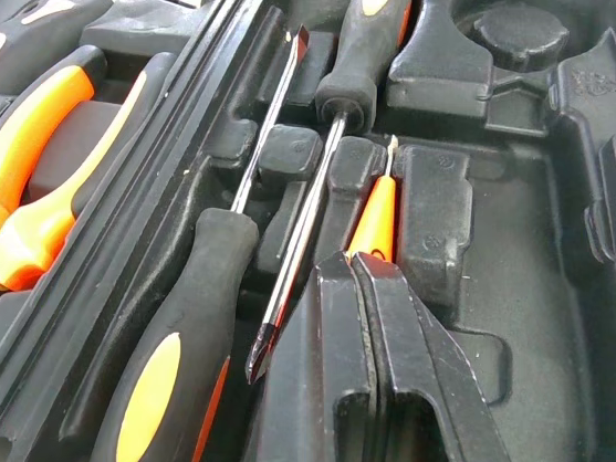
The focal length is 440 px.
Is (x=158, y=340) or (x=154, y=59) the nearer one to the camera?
(x=158, y=340)

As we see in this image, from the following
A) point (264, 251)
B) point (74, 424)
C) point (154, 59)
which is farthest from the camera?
point (154, 59)

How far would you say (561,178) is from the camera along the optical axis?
0.470 ft

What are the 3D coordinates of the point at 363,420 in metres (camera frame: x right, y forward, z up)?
(0.008, 0.060, -0.027)

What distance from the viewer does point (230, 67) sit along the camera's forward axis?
16.0cm

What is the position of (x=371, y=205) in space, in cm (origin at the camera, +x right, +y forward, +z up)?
(1.9, 13.1, 0.8)

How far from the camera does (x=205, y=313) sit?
112mm

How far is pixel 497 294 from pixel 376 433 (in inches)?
3.24

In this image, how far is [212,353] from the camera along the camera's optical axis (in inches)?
4.27

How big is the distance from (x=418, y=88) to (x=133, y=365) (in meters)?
0.127

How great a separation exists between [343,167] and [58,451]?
0.105 metres

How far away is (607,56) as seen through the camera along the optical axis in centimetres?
15.3

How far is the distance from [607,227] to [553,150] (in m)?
0.044

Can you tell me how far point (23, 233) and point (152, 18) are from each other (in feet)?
0.374

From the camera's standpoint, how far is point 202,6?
192 millimetres

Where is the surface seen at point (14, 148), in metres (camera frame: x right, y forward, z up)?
(-0.100, 0.150, 0.028)

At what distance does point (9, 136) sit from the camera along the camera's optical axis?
15.1 cm

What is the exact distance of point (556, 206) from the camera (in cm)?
14.1

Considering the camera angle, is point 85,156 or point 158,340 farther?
point 85,156

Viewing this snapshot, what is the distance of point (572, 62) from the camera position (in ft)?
0.505

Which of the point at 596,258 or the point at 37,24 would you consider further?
the point at 37,24

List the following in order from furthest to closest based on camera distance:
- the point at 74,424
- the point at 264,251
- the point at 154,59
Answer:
the point at 154,59 > the point at 264,251 > the point at 74,424

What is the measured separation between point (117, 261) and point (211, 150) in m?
0.048
